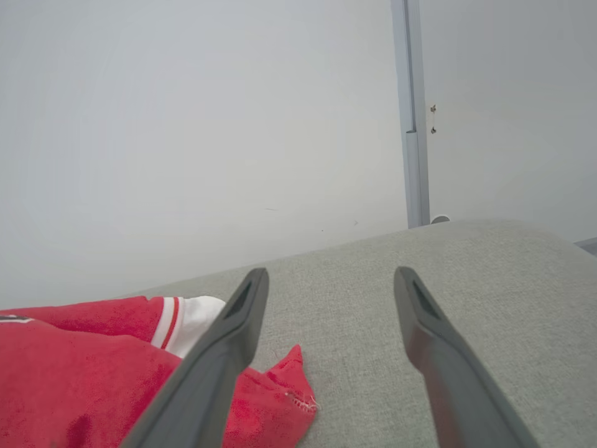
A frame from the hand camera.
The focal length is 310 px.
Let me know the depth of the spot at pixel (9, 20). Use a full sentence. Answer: The distance from the camera to the spot at pixel (9, 20) comes out to 0.399 meters.
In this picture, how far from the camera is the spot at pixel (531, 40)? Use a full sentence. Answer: From where the picture was taken, the spot at pixel (531, 40) is about 0.493 meters away.
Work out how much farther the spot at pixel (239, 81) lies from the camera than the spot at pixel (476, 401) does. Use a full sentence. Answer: The depth offset of the spot at pixel (239, 81) relative to the spot at pixel (476, 401) is 0.388 meters.
